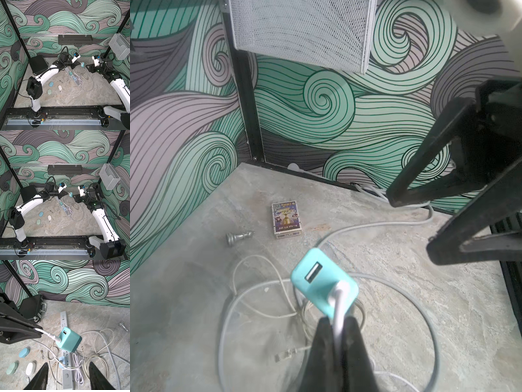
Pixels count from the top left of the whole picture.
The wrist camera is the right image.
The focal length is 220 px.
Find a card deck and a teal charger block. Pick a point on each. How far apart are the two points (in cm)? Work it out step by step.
Card deck: at (286, 220), depth ≈ 49.8 cm
Teal charger block: at (324, 288), depth ≈ 12.9 cm
Gap across the image ≈ 10.4 cm
Depth gap = 49.8 − 12.9 = 36.9 cm
Straight-line distance = √(gap across the image² + depth gap²) = √(10.4² + 36.9²) = 38.3 cm
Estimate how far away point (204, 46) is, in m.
0.473
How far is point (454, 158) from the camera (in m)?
0.163
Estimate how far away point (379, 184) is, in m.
0.653
